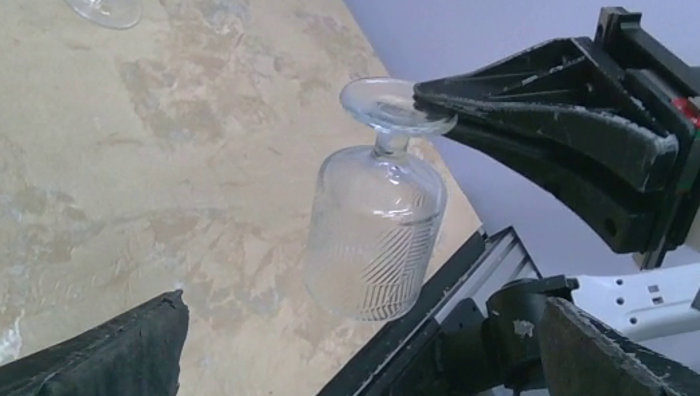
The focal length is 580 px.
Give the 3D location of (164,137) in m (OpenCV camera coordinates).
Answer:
(-0.141, -0.046, 0.454)

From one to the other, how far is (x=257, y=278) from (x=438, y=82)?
238 mm

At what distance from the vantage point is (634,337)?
1.455ft

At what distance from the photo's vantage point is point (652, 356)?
0.10m

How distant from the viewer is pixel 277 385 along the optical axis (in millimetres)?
418

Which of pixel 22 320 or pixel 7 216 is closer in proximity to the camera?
pixel 22 320

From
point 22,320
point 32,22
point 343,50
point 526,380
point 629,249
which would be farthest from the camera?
point 343,50

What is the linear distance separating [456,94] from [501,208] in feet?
1.85

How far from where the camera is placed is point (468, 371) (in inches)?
20.16

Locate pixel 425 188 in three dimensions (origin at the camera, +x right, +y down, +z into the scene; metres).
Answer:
(0.037, -0.004, 0.278)

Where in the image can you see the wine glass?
(374,223)

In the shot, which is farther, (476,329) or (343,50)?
(343,50)

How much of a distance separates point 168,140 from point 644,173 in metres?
0.35

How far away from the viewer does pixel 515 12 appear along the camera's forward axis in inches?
28.41

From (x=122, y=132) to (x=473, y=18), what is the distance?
49.3 centimetres

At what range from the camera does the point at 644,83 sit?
0.22 m

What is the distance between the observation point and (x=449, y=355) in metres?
0.53

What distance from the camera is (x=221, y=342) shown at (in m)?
0.40
